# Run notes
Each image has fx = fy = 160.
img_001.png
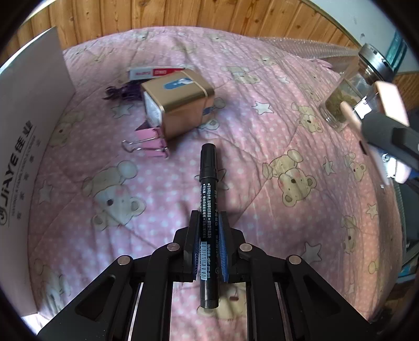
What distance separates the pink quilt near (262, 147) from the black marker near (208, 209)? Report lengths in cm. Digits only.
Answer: 9.5
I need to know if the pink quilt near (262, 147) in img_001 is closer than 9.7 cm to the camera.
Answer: No.
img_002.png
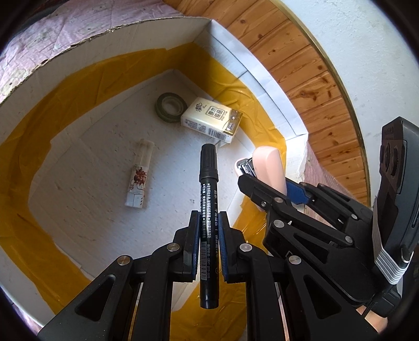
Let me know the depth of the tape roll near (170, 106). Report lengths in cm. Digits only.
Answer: 21.3
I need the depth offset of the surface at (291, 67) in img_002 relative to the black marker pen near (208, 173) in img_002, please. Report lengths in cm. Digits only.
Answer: 22.3
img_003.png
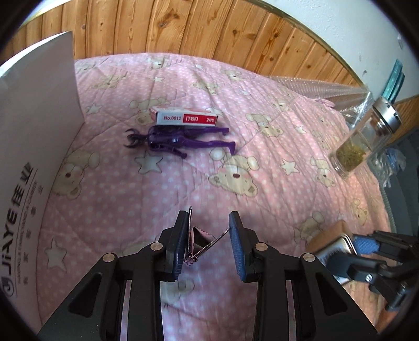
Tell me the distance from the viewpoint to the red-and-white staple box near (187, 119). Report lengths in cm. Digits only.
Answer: 16.1
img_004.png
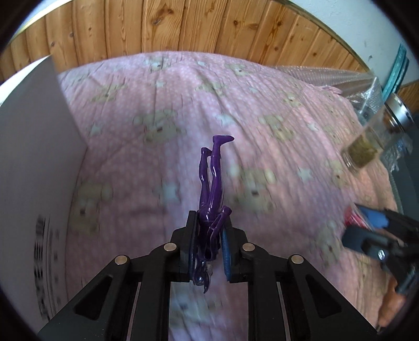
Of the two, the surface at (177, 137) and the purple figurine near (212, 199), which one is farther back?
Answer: surface at (177, 137)
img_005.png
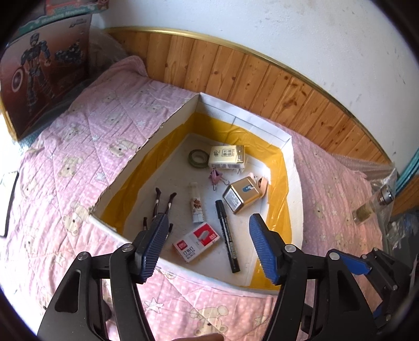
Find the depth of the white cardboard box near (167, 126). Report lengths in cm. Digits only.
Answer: 23.2
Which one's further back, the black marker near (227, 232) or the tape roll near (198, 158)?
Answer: tape roll
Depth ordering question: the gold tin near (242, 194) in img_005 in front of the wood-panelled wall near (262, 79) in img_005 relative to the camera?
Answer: Yes.
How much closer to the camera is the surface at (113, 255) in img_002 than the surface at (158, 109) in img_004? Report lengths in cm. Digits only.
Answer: 6.1
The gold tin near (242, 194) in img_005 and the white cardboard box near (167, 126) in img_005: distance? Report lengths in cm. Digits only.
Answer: 16.7
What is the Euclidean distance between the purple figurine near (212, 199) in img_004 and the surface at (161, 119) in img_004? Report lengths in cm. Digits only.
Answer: 13.3
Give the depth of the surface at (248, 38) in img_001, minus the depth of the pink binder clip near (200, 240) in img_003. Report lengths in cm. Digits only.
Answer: 22.5
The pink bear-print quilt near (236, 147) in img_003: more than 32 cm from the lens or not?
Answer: No.
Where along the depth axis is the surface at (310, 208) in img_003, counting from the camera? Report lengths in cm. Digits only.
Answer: 17.1
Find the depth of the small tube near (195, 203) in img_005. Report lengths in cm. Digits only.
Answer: 27.9
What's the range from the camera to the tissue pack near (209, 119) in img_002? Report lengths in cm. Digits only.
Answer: 20.6
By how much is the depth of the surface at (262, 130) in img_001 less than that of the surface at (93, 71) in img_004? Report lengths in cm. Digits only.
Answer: 5.6
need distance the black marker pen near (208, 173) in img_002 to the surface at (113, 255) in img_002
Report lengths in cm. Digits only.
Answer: 13.6
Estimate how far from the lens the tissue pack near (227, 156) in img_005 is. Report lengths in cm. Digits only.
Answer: 33.2
